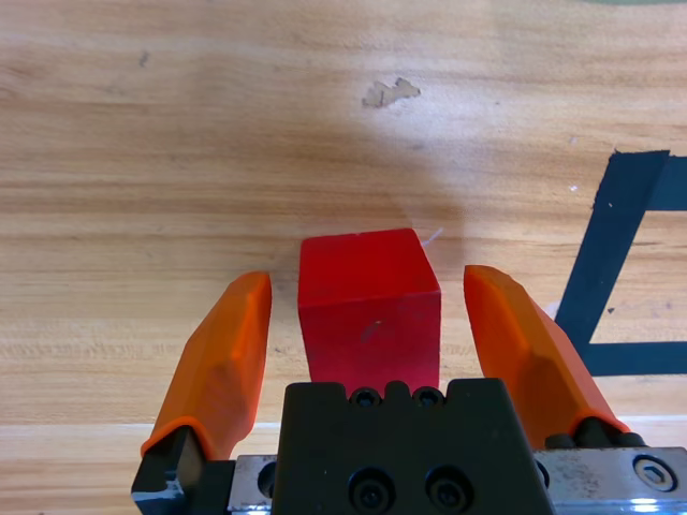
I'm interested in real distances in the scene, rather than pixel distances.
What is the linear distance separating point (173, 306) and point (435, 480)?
0.410 feet

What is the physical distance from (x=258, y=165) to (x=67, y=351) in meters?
0.112

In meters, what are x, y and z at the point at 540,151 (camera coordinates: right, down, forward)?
(0.065, -0.036, 0.138)

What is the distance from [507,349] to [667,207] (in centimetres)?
9.3

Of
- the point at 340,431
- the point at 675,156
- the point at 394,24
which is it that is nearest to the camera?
the point at 340,431

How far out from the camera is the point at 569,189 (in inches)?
5.73

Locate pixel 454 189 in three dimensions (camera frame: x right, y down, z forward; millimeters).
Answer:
(38, -24, 143)

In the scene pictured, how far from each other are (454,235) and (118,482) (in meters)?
0.205

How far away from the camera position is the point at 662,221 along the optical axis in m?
0.154

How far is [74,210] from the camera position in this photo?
140mm

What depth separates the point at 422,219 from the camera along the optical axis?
14.8 centimetres

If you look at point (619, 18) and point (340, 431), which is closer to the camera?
point (340, 431)

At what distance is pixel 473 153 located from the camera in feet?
0.451

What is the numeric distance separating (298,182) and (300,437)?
8.8 centimetres

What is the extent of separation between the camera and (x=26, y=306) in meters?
0.157

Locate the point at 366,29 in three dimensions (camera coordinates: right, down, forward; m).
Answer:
(0.007, -0.065, 0.118)

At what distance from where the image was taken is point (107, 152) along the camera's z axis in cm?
13.1

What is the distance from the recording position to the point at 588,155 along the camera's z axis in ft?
0.458

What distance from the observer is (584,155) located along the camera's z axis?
14.0cm

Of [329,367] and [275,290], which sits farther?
[275,290]

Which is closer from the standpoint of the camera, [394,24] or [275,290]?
[394,24]

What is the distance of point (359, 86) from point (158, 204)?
7.6cm

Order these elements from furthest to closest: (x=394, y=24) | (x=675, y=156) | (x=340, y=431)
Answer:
(x=675, y=156) > (x=394, y=24) > (x=340, y=431)
